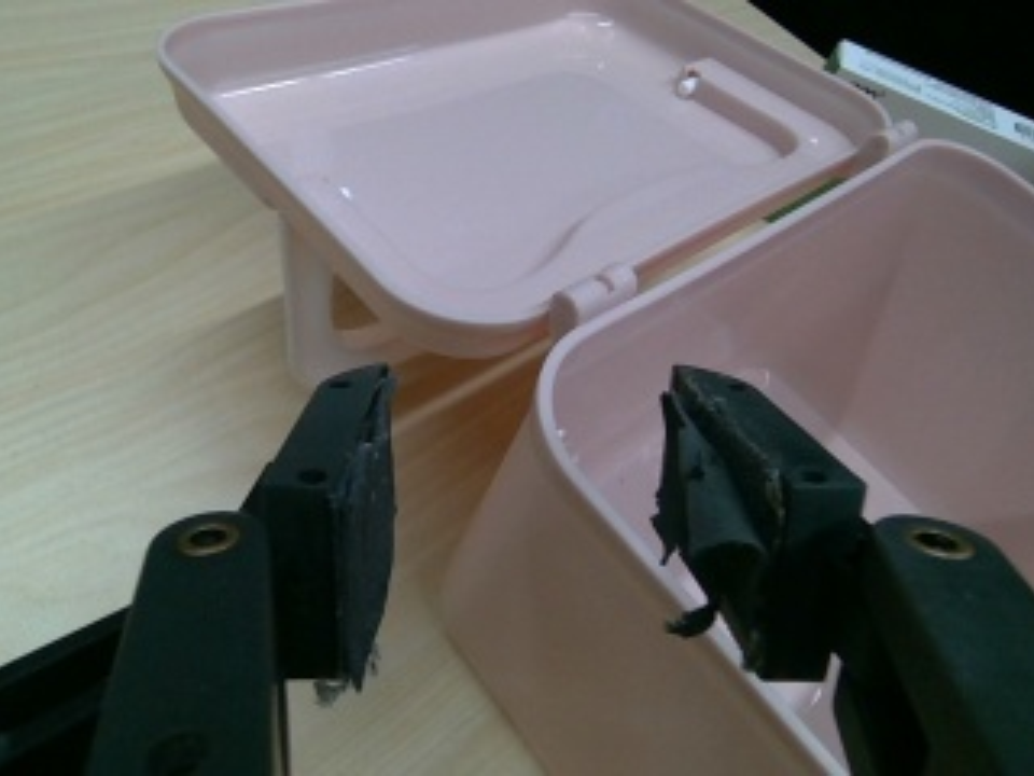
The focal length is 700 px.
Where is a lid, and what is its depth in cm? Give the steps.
Pixel: (499, 150)
Opposite edges: (243, 177), (828, 177)
Apparent span = 828 - 243 = 585 px
Actual span ≈ 18.3 cm
Depth = focal length · actual span / apparent span = 700 · 18.3 / 585 = 21.9 cm
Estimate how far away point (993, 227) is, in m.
0.242
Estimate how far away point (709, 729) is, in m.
0.132
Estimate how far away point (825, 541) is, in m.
0.073
